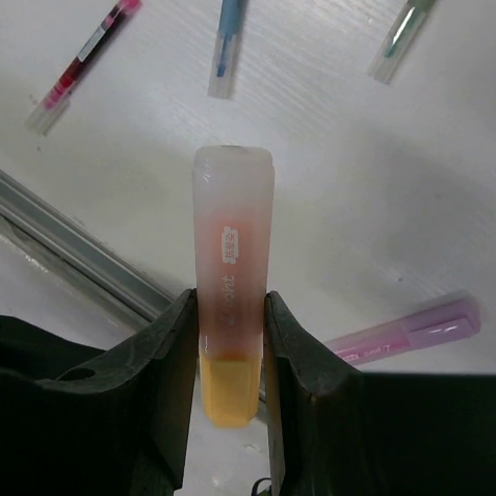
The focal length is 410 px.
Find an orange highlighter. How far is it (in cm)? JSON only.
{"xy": [232, 177], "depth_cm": 11.7}
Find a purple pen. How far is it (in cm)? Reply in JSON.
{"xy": [453, 321], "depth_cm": 26.6}
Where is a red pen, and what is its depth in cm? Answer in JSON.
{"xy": [52, 106], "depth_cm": 31.8}
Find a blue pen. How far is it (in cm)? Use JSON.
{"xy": [230, 46], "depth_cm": 24.8}
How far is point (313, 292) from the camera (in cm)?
30.8
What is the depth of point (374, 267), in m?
0.282
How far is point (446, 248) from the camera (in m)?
0.258
